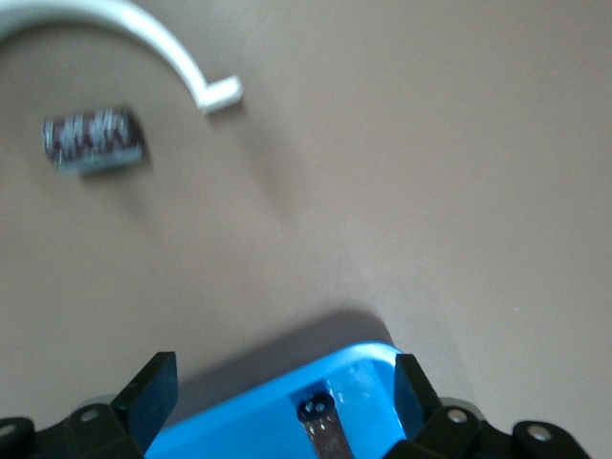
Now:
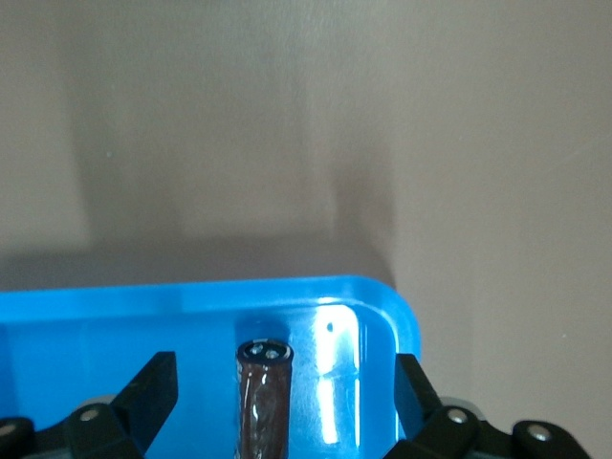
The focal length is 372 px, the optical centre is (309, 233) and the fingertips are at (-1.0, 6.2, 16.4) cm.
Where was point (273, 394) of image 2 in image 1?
[331, 433]
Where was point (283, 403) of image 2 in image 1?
[340, 435]
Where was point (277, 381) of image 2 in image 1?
[331, 423]
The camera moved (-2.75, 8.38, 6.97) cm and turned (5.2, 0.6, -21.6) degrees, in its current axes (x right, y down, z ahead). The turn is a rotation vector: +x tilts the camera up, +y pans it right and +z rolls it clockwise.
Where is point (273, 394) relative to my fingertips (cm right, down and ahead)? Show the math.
In image 1: (331, 433)
Lens distortion: small
With the camera's turn undone = (331, 433) rotated by (-5.2, -0.6, 21.6) degrees = (242, 471)
Parallax in y = 471 - 394 = 77 px
Pixels from centre = 471 - 233 = 238 px
Depth = (focal length × move down - pixels from centre × move ahead) / parallax = (372 × 8.38 - 238 × 6.97) / 77 = (3117.36 - 1658.86) / 77 = 1458.5 / 77 = 18.9 cm
Right of the camera = (x - centre x) × depth / focal length = (273 - 309) × 18.9 / 372 = -1.8 cm
Down from the camera = (y - centre y) × depth / focal length = (394 - 233) × 18.9 / 372 = 8.2 cm
From the fingertips = (right, down, depth) - fingertips = (-1.8, 8.2, 18.9) - (-1.0, 6.2, 16.4) = (-0.8, 2.0, 2.5) cm
Between the fingers? no
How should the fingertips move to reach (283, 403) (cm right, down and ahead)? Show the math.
In image 1: (340, 435)
Lens distortion: small
With the camera's turn undone = (340, 435) rotated by (-5.2, -0.6, 21.6) degrees = (250, 477)
Parallax in y = 477 - 403 = 74 px
Pixels from centre = 477 - 233 = 244 px
Depth = (focal length × move down - pixels from centre × move ahead) / parallax = (372 × 8.38 - 244 × 6.97) / 74 = (3117.36 - 1700.68) / 74 = 1416.68 / 74 = 19.1 cm
Right of the camera = (x - centre x) × depth / focal length = (283 - 309) × 19.1 / 372 = -1.3 cm
Down from the camera = (y - centre y) × depth / focal length = (403 - 233) × 19.1 / 372 = 8.7 cm
From the fingertips = (right, down, depth) - fingertips = (-1.3, 8.7, 19.1) - (-1.0, 6.2, 16.4) = (-0.3, 2.5, 2.7) cm
Between the fingers? no
